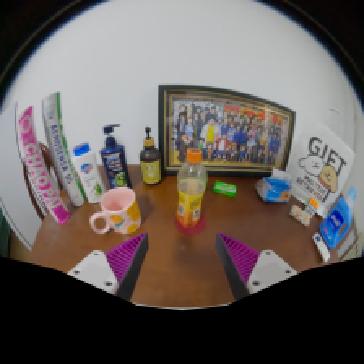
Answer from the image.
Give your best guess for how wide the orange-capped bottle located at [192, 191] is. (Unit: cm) Just about 6 cm.
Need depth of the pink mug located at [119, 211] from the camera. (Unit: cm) 29 cm, roughly.
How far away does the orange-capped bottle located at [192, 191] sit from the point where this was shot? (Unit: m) 0.29 m.
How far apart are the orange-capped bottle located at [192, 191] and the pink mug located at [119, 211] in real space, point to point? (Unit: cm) They're about 17 cm apart.
